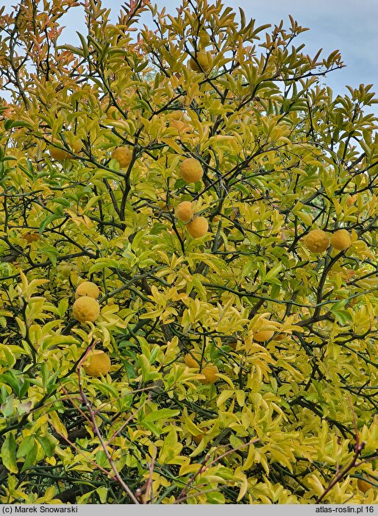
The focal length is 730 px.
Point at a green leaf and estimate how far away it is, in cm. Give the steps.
Position in the image: (161, 415)
Edges: (143, 419), (179, 411)
Size in the image = √((179 − 143)² + (419 − 411)²) = 37 px
Real size ≈ 6.0 cm
Distance from the camera = focal length × real size ÷ size in the image = 730 × 6.0 ÷ 37 = 118.4 cm
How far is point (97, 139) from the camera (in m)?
1.582
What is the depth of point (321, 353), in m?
1.613
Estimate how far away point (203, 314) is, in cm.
138.0
